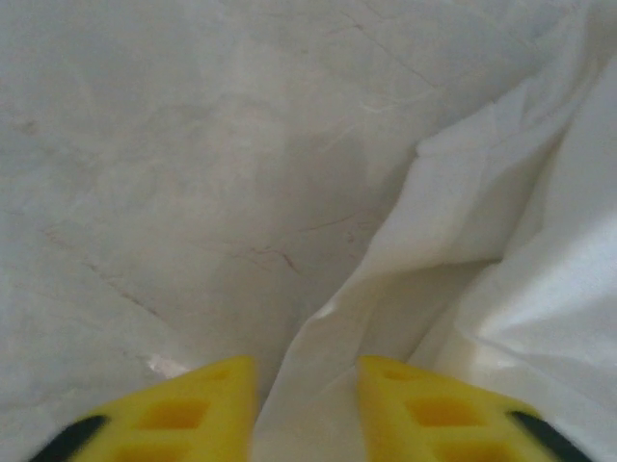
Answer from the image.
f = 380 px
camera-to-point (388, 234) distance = 9.5 cm
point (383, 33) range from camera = 9.4 cm
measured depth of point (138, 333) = 10.6 cm
